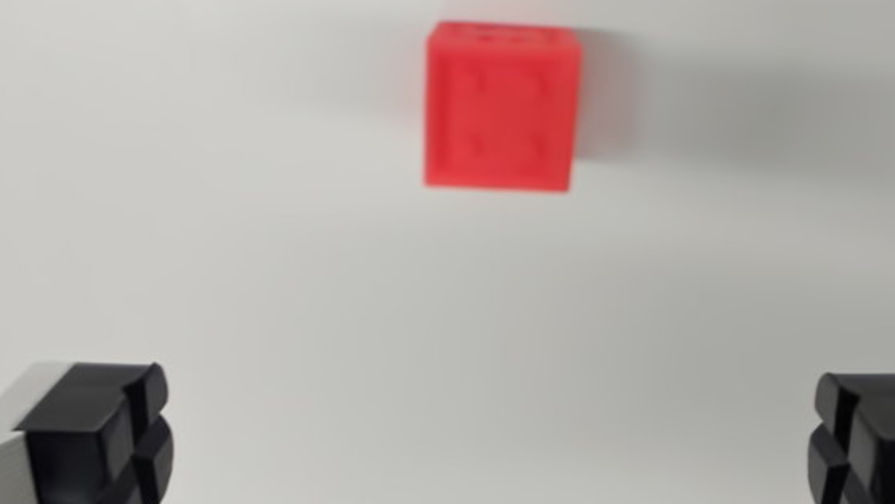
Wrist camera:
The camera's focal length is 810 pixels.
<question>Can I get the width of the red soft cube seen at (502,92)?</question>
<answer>Around 5.2 centimetres.</answer>
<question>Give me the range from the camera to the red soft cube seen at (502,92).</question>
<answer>Around 28.3 centimetres.</answer>
